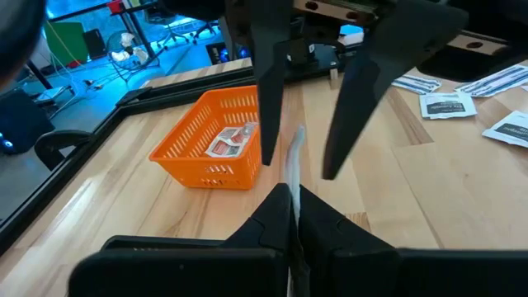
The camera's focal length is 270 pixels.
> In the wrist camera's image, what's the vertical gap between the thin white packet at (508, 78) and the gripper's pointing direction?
Up by 27 millimetres
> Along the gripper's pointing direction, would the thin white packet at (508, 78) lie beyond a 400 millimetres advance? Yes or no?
No
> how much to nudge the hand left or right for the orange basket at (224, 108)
Left by 73 millimetres
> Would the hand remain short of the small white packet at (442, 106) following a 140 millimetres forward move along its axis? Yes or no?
Yes
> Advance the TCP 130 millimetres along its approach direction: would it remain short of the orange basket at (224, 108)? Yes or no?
Yes
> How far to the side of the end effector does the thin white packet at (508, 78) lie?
Right by 299 millimetres
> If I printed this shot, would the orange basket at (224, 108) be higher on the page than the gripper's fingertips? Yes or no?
Yes
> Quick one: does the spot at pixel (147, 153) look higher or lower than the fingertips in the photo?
Higher
